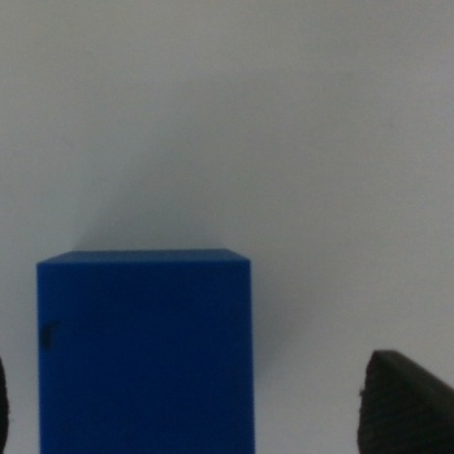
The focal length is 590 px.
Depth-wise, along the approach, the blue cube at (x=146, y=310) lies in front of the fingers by 0.019m.
